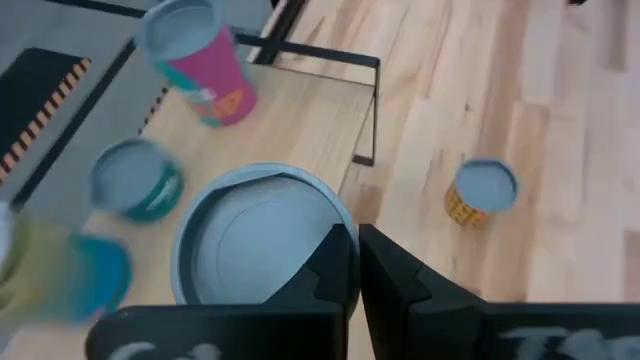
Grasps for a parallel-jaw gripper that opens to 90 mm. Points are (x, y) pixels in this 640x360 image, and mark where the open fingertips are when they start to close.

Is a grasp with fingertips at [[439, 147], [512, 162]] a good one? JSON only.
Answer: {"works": false, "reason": "misses"}

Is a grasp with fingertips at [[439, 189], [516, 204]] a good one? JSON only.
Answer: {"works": true}

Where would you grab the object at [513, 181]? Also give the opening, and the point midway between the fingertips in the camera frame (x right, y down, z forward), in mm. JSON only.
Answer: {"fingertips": [[446, 172], [511, 219]], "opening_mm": 85, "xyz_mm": [175, 13, 366]}

